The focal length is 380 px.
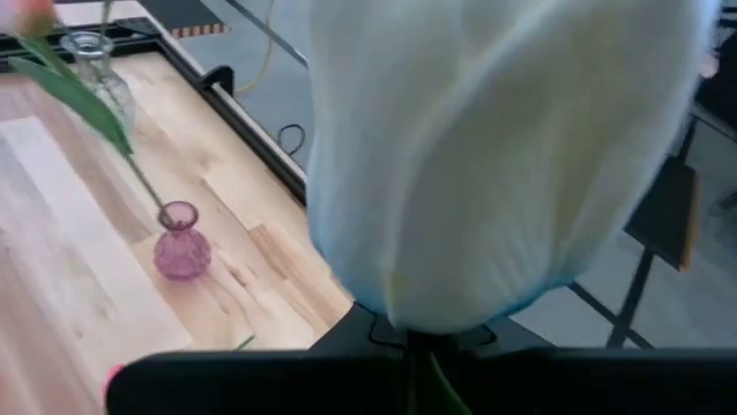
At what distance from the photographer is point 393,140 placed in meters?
0.065

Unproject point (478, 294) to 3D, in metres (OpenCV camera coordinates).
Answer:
(0.021, 0.016, 0.070)

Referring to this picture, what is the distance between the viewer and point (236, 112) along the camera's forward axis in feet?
2.137

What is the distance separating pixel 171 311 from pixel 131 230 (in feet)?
0.418

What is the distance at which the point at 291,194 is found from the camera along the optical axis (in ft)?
1.936

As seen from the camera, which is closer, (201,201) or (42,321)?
(42,321)

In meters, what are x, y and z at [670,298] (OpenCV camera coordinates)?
(1.670, 0.505, 2.019)

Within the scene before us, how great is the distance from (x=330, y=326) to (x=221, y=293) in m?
0.141

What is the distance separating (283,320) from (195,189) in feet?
0.775

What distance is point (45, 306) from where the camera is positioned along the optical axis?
0.395 m

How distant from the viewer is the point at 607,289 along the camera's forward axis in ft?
6.285

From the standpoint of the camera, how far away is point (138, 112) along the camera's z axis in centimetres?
60.5

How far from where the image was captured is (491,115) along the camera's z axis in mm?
60

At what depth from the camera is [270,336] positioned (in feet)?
1.453

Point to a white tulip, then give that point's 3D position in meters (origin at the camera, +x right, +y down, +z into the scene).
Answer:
(496, 149), at (0.021, -0.010, 0.061)

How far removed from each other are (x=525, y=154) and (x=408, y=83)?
0.075ft

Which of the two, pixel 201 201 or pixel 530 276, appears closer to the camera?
pixel 530 276

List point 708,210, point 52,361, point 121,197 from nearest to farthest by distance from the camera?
point 52,361, point 121,197, point 708,210
